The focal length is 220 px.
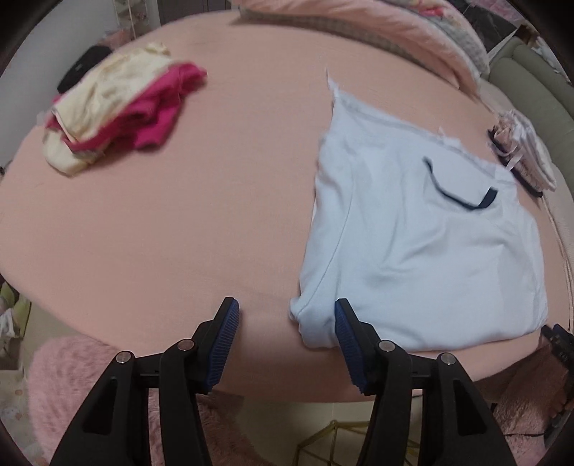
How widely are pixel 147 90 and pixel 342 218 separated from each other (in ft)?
0.830

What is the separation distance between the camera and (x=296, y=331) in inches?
5.44

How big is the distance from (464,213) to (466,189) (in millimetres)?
49

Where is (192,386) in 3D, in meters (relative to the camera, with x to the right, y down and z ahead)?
(-0.031, 0.049, 0.060)

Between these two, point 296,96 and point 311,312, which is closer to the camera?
point 311,312

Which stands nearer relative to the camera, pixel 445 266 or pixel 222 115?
pixel 445 266

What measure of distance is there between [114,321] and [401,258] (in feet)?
0.743

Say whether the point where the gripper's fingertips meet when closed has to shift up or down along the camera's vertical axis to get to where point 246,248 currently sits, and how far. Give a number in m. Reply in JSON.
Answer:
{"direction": "up", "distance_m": 0.032}

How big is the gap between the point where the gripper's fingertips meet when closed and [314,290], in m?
0.020

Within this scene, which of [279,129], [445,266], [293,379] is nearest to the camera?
[293,379]

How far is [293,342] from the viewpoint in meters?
0.135

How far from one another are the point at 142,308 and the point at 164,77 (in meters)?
0.262

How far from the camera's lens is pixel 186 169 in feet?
0.599

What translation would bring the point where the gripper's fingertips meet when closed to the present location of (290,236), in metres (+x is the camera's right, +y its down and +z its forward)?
(0.005, -0.041, 0.034)

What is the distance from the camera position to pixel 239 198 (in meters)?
0.173

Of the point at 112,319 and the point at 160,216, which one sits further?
the point at 160,216

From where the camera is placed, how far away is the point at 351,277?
0.142m

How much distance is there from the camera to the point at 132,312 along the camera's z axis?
131 mm

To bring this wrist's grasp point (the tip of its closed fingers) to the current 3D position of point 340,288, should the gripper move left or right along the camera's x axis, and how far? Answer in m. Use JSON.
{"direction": "right", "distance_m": 0.037}

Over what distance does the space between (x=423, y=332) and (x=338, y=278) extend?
0.266 feet

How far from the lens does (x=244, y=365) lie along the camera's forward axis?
12.6 centimetres

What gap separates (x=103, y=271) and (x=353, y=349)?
0.190 meters

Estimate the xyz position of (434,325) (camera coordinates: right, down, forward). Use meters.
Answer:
(0.117, 0.063, 0.134)

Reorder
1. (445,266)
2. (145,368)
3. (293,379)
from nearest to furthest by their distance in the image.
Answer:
1. (145,368)
2. (293,379)
3. (445,266)

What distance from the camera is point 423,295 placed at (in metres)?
0.143

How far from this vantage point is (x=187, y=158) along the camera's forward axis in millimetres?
188

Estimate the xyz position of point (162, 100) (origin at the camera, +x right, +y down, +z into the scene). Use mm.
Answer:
(-144, -171, 190)
